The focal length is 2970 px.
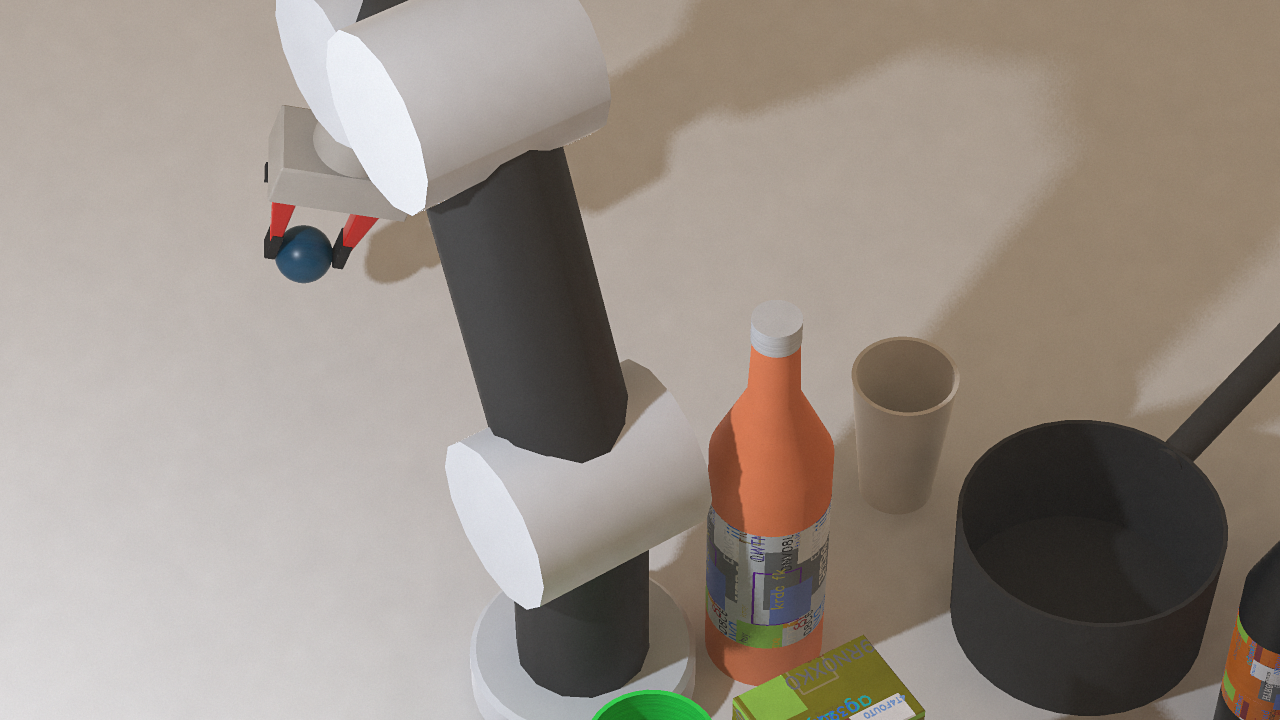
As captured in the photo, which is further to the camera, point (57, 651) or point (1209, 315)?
point (1209, 315)

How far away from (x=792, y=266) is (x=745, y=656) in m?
0.380

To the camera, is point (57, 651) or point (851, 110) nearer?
point (57, 651)

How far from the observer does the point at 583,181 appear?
2.223 metres

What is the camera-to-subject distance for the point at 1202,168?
87.79 inches

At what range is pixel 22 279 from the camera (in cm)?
215.5

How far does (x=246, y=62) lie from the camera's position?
231.6cm

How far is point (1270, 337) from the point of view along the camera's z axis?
1955 mm

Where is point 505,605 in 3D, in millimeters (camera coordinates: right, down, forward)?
(-86, 157, 1905)

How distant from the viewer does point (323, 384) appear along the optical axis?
6.837 feet

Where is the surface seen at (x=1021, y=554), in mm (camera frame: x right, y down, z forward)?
(253, 129, 1972)

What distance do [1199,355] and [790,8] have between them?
0.467 meters

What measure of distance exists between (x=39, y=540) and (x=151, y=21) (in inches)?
20.88

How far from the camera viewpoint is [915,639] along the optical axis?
1929mm

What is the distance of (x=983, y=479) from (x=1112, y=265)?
30.4 centimetres

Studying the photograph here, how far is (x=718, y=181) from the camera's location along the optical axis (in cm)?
222.2

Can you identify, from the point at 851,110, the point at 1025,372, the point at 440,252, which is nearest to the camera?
the point at 440,252
